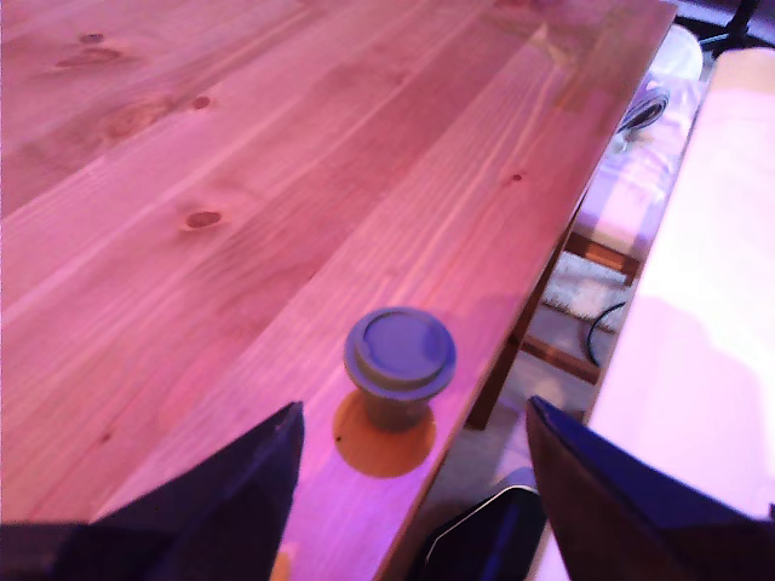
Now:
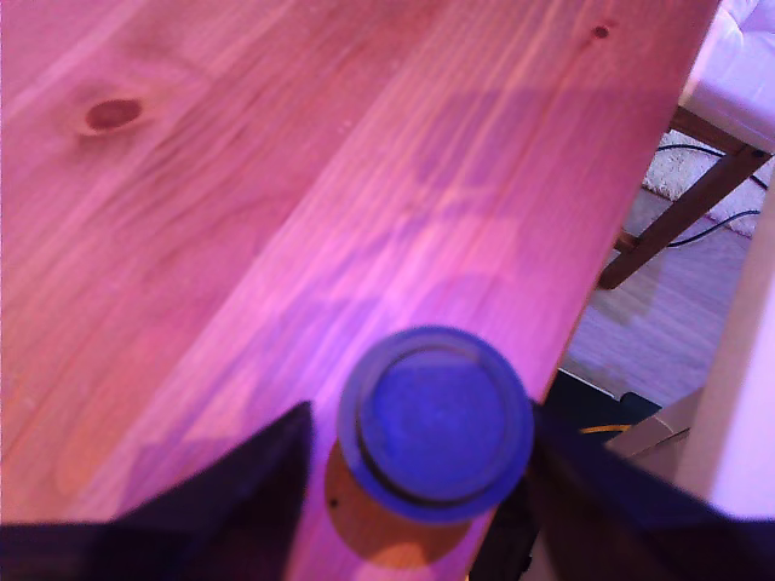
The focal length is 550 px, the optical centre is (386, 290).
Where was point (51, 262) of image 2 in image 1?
[160, 299]
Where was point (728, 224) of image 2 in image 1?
hidden
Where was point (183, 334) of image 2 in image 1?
[243, 341]
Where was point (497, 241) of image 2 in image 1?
[448, 292]
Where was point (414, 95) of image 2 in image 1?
[395, 210]
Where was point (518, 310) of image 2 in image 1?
[463, 331]
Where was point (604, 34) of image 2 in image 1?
[519, 178]
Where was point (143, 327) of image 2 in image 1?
[217, 336]
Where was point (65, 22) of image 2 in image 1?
[174, 169]
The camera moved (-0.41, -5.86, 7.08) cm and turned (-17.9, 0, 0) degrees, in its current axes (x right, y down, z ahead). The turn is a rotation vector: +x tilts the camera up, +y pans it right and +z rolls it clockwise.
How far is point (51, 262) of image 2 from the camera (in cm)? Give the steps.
Match in image 1: (160, 299)
Lens distortion: small
Without the rotation = (160, 299) rotated by (17.9, 0, 0) degrees = (150, 122)
Disparity in y = 122 - 262 = -140 px
Pixels from centre = 122 - 290 = -168 px
Depth = (focal length * move down - pixels from centre * move ahead) / disparity = (550 * (-5.86) - (-168) * 7.08) / (-140) = (-3223 - (-1189.44)) / (-140) = -2033.56 / (-140) = 14.5 cm
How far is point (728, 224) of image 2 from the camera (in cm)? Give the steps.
Match in image 1: hidden, so can't triangulate
Estimated depth ≈ 102.7 cm
